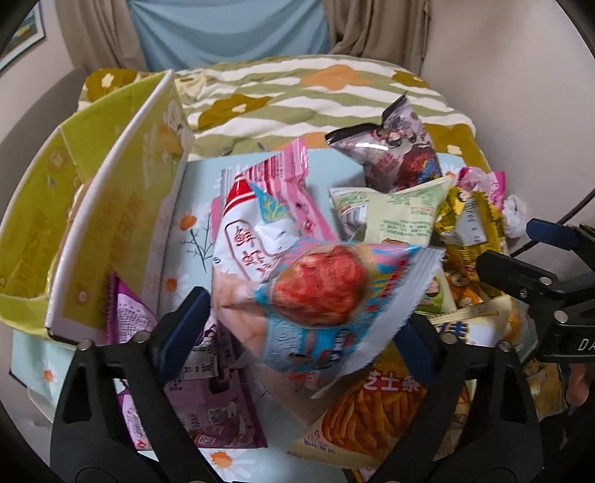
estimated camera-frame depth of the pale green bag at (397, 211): 0.143 m
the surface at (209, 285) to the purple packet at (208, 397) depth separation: 0.103 m
